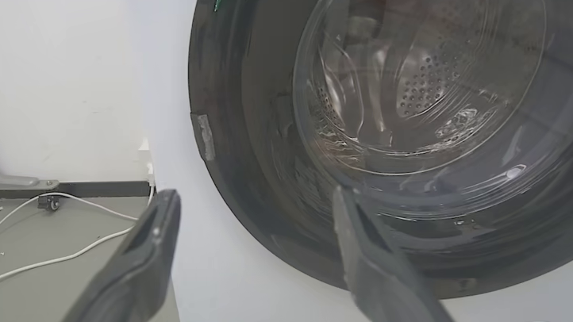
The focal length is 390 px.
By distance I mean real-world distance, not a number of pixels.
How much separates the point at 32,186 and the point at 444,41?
3.767 feet

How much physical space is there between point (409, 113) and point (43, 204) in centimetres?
107.4

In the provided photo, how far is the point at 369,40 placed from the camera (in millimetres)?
406

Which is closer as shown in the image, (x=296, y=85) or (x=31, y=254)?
(x=296, y=85)

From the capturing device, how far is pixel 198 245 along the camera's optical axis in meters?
0.465

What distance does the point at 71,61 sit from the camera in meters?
0.947

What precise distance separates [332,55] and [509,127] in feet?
0.717

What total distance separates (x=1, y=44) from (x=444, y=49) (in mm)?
1012

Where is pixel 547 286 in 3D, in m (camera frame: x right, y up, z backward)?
(0.348, -0.168, -0.521)

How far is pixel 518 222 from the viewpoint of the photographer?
1.430ft

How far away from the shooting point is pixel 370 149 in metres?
0.462

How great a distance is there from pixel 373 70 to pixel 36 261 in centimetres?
90.1

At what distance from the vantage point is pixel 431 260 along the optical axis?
0.449 meters

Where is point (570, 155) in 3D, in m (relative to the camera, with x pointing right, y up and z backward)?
(0.295, 0.005, -0.413)

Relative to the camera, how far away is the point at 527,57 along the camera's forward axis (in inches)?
16.30

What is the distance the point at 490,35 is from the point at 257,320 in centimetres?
44.7

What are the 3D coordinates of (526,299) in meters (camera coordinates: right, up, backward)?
(0.327, -0.189, -0.531)

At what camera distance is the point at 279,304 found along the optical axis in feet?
1.699

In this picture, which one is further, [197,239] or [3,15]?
[3,15]

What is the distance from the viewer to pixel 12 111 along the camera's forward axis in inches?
39.64

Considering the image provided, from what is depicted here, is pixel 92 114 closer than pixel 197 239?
No
